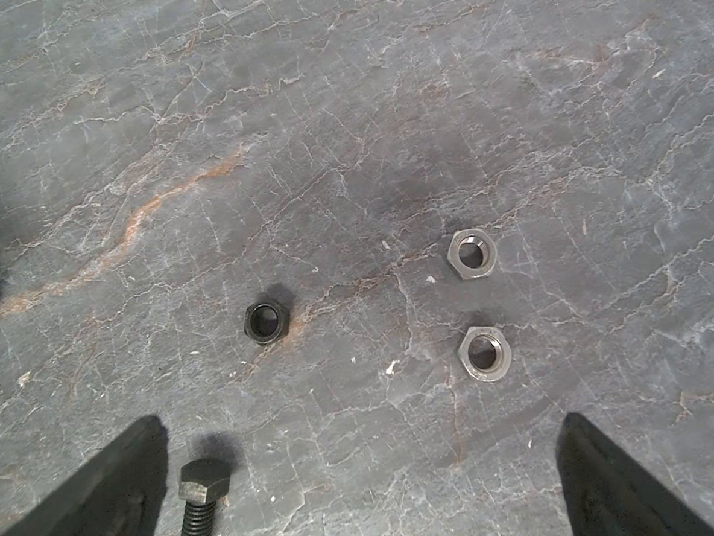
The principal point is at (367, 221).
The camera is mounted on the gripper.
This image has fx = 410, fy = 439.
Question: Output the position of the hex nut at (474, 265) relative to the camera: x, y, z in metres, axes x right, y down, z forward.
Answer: (0.060, 0.026, 0.216)

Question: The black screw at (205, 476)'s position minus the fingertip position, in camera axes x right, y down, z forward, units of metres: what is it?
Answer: (-0.071, 0.063, 0.093)

